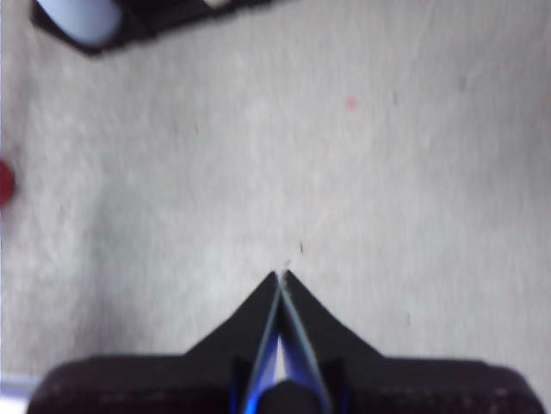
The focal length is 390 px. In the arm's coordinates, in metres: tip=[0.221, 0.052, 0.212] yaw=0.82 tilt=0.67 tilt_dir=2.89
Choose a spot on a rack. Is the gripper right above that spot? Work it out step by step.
Rack: at (164, 21)
Where the gripper would land: (367, 284)
Error right in the picture ≈ -0.197 m
Error up in the picture ≈ 0.270 m
Picture right, in the arm's axes = (cos(yaw), sin(yaw)) = (cos(0.82), sin(0.82)) = (0.682, 0.731)
Picture up, in the arm's axes = (-sin(yaw), cos(yaw)) = (-0.731, 0.682)
Move = error right × picture right + error up × picture up = -0.197 × (0.682, 0.731) + 0.270 × (-0.731, 0.682) = (-0.332, 0.040) m
Goal = tip + move = (0.221, 0.052) + (-0.332, 0.040) = (-0.111, 0.092) m
Length of the move = √((-0.332)² + 0.040²) = 0.334 m
Lined up (within 0.02 m)? 0.334 ≥ 0.02, so no
